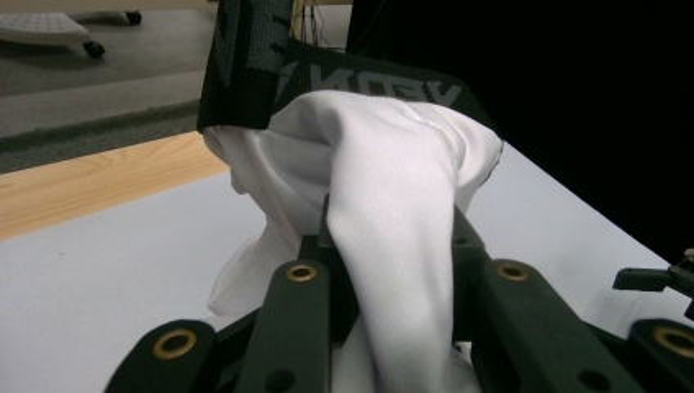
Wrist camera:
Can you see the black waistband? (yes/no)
Yes.
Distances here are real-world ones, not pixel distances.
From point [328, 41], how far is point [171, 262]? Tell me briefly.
Somewhere around 150.2 cm.
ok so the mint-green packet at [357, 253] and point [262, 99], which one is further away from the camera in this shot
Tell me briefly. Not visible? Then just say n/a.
n/a
